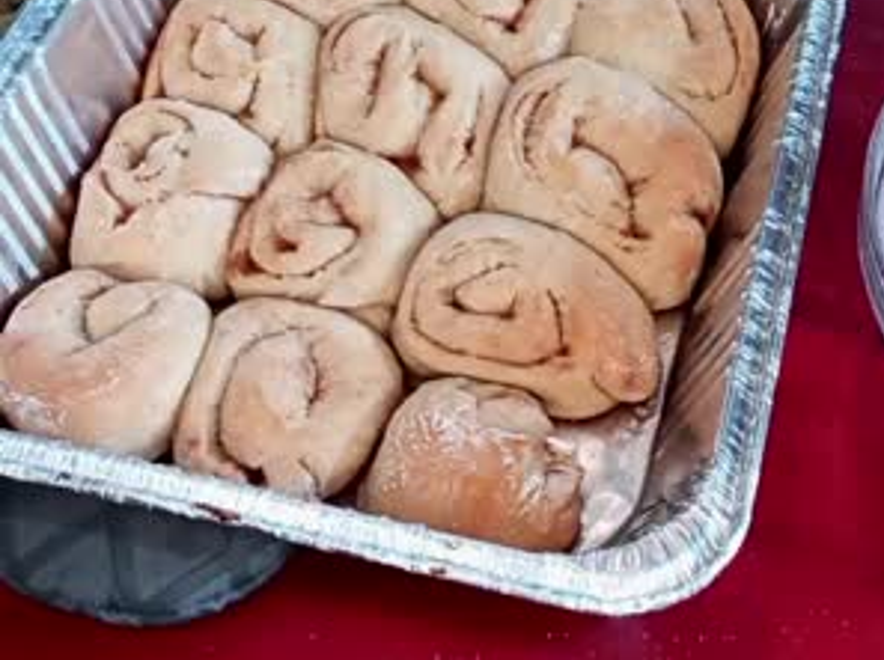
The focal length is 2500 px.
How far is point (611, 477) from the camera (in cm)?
86.5
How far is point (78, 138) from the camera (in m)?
0.884
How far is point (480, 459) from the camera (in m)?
0.818
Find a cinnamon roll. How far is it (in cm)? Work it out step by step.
Location: (528, 316)
Edges: (409, 275), (659, 367)
Size in the image = √((659 - 409)² + (367 - 275)²) = 266 px
Actual size ≈ 9.2 cm
Depth = focal length · actual size / size in the image = 2500 · 9.2 / 266 = 86.5 cm
